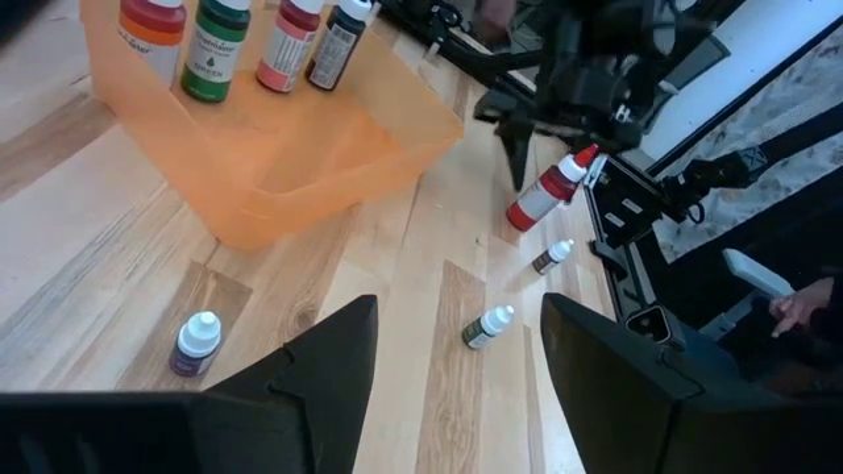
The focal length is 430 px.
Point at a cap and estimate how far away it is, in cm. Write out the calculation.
Location: (200, 335)
Edge pixels: (187, 323), (215, 347)
Apparent size = √((215 − 187)² + (347 − 323)²) = 37 px
Real size ≈ 1.7 cm
Distance from the camera = focal length × real size ÷ apparent size = 430 × 1.7 ÷ 37 = 19.8 cm
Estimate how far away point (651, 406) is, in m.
0.062
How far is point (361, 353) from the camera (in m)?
0.088
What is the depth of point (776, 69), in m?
2.786
